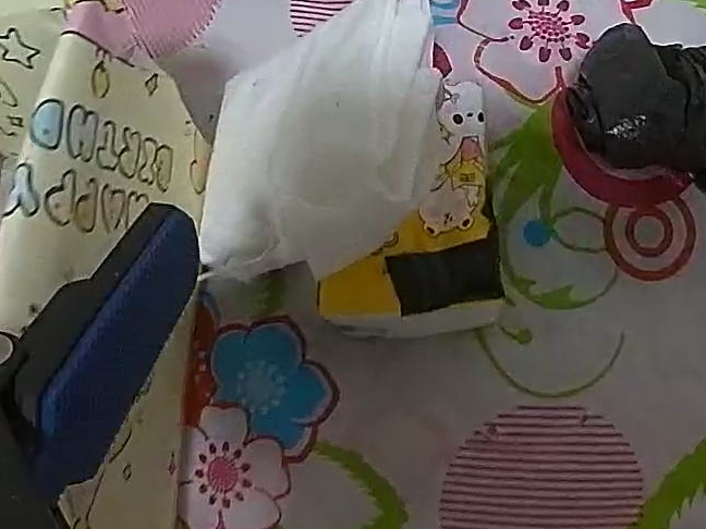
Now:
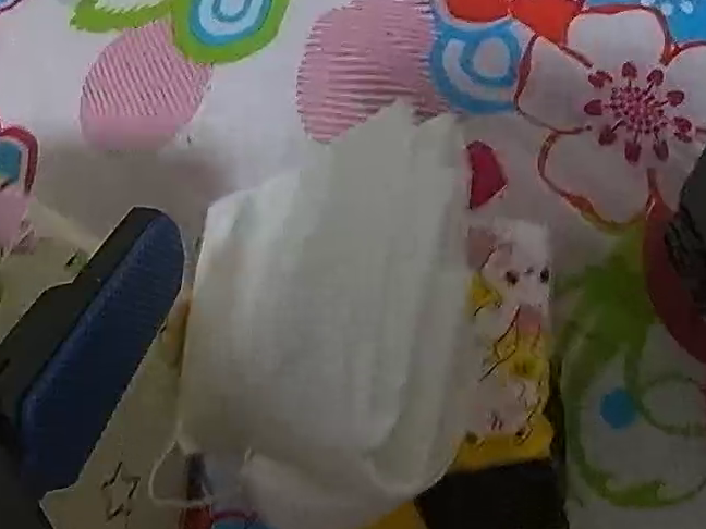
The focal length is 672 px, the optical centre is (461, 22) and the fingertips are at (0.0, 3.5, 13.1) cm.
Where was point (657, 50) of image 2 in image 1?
out of view
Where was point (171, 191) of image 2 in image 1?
[187, 83]
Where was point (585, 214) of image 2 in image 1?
[509, 93]
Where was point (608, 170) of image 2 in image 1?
[526, 65]
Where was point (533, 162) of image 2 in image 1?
[470, 57]
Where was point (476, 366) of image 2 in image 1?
[431, 179]
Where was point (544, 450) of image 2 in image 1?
[484, 235]
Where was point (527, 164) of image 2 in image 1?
[466, 58]
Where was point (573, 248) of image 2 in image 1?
[500, 115]
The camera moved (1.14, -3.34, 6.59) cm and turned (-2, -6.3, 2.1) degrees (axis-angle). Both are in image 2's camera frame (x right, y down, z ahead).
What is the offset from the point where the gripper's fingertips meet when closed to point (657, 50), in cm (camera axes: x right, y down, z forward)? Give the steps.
Match in image 1: out of view, so can't triangulate
Depth by eye ~ 19.3 cm
Right of the camera ~ 5.8 cm
Down from the camera ~ 0.8 cm
Offset = (right, down, depth) - fingertips = (5.8, 0.8, 19.3) - (0.0, 3.5, 13.1) = (5.8, -2.7, 6.2) cm
Would closing now pinch that exact spot? no
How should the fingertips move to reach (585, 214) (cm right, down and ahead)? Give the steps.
Match in image 1: (509, 93)
Lens distortion: small
Without the rotation = (509, 93) rotated by (2, 6.3, -2.1) degrees = (586, 67)
Parallax in y = 67 - 214 = -147 px
Pixels from centre = 67 - 22 = 45 px
Depth = (focal length * move down - pixels from centre * move ahead) / parallax = (672 * (-3.34) - 45 * 6.59) / (-147) = (-2244.48 - 296.55) / (-147) = -2541.03 / (-147) = 17.3 cm
Right of the camera ~ 3.3 cm
Down from the camera ~ 5.2 cm
Offset = (right, down, depth) - fingertips = (3.3, 5.2, 17.3) - (0.0, 3.5, 13.1) = (3.3, 1.7, 4.2) cm
Would closing now pinch that exact spot? no
